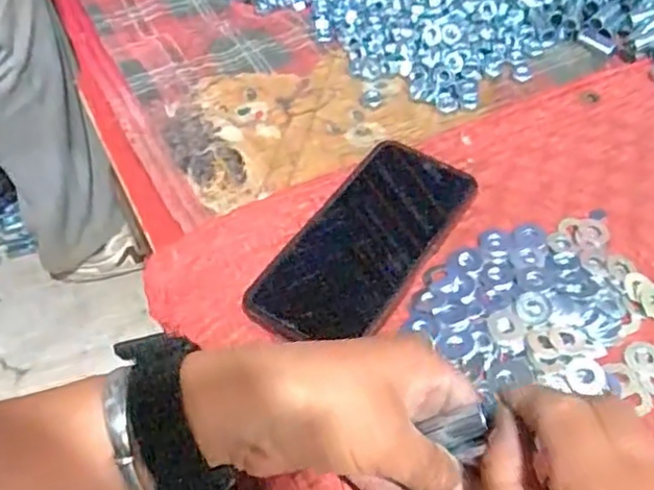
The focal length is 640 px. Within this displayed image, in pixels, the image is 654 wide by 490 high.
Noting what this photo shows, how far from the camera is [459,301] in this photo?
38.9cm

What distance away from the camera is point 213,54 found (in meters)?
0.545

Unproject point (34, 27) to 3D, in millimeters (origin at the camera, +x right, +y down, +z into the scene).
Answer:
(-295, -220, 670)

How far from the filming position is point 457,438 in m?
0.282

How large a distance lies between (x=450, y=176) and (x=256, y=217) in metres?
0.137

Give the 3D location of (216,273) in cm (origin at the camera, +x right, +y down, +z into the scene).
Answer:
(-7.0, 1.8, 41.3)

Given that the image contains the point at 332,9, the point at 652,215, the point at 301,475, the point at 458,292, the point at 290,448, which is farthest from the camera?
the point at 332,9

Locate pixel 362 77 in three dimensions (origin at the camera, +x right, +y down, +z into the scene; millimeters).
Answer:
(29, -136, 524)

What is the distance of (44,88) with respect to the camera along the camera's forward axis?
0.723m

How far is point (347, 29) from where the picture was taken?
0.550 metres

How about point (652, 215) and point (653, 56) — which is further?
point (653, 56)

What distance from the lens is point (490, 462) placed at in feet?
0.808

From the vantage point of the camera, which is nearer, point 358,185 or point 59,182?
point 358,185

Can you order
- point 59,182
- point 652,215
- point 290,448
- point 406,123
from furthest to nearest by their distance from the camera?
point 59,182 > point 406,123 > point 652,215 > point 290,448

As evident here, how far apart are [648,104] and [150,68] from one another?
398mm

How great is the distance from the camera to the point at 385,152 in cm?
45.3

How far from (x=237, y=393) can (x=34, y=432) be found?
8.1 centimetres

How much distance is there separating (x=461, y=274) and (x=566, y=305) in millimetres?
66

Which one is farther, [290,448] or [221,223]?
[221,223]

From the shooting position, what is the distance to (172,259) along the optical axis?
0.427 meters

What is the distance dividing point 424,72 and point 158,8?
264 mm

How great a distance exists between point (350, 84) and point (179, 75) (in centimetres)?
13.8

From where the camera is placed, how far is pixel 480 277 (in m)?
0.400
